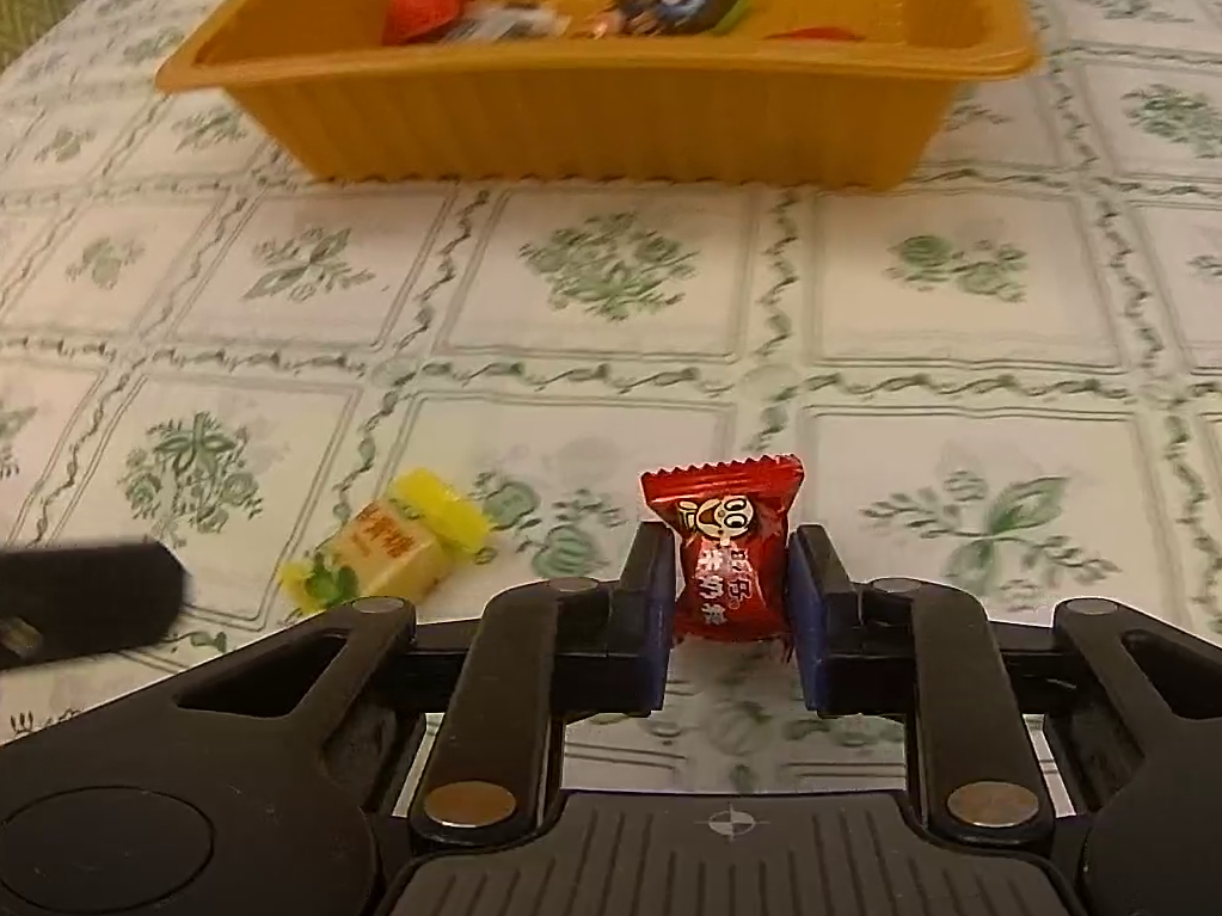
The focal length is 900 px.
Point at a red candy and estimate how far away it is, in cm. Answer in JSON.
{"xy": [724, 547], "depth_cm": 13.7}
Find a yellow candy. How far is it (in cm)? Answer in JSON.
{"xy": [390, 543], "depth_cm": 17.5}
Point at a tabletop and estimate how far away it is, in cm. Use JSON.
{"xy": [972, 332], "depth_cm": 22.3}
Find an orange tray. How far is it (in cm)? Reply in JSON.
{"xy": [614, 117], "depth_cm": 24.6}
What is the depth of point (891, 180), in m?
0.264
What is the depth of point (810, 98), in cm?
22.9
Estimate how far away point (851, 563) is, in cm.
17.9
